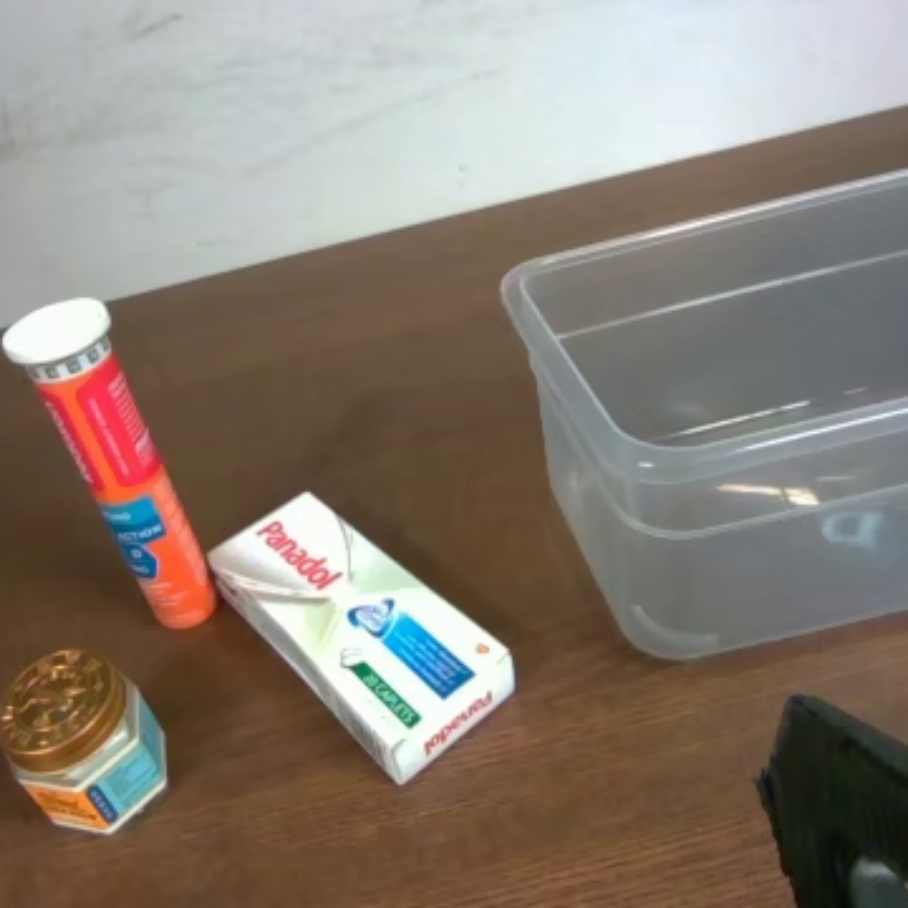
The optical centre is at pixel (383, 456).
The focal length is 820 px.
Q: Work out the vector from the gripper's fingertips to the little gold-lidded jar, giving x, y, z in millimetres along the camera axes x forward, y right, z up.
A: [148, -89, -48]
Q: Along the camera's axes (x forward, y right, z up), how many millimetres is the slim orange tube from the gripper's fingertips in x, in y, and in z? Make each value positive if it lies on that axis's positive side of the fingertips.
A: [160, -100, 70]
